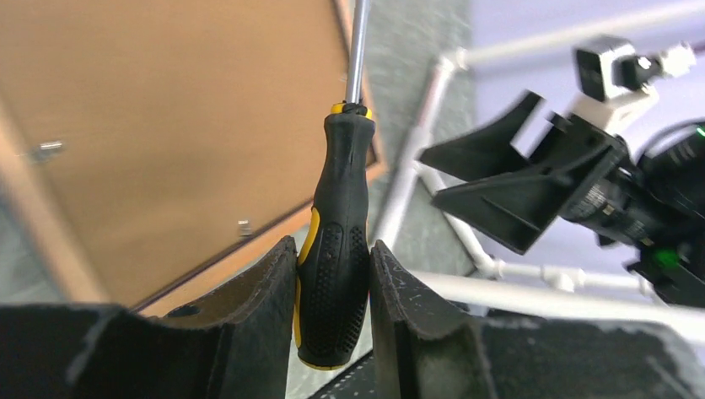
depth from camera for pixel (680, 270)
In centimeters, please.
29 cm
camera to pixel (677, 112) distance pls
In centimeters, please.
60 cm
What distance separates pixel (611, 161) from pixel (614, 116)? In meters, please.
0.04 m
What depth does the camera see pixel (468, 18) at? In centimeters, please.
73 cm
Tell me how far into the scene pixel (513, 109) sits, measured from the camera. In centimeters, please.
33 cm
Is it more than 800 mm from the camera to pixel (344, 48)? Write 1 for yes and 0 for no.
0
